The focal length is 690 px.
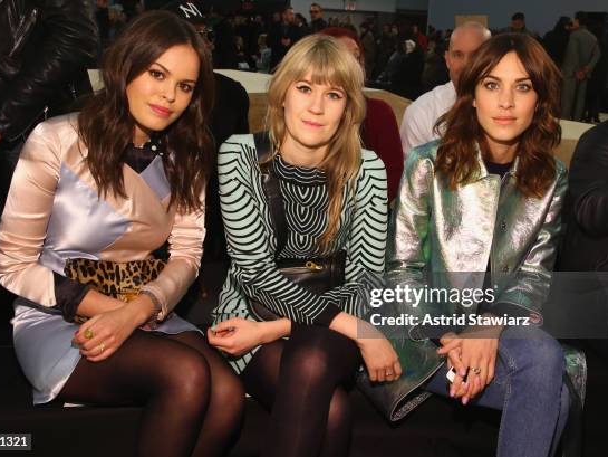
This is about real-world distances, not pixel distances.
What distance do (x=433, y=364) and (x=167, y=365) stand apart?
72 centimetres

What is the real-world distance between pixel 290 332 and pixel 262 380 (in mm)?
155

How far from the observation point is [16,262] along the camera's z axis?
184cm

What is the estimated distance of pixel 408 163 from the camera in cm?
209

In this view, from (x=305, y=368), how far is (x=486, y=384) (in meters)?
0.53

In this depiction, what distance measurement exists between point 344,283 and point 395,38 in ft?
40.2

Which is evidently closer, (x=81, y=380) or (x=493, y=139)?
(x=81, y=380)

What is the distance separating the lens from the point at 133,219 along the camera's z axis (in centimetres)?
192

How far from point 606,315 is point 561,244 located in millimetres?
283

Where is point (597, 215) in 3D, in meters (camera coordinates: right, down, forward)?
(0.88, -0.04, 2.08)

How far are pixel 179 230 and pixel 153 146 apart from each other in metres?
0.26

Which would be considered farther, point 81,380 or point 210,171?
point 210,171

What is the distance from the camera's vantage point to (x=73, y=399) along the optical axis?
1.82 m

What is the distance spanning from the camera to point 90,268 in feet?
6.24

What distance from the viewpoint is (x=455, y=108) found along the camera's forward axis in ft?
6.91

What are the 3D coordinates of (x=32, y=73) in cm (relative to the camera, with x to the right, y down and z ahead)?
(-87, -50, 221)

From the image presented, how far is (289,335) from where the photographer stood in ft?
6.39

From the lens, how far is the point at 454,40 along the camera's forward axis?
11.1 ft

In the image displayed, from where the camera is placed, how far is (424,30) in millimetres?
22956

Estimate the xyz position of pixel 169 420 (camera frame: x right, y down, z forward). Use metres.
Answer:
(-0.33, 0.46, 1.67)
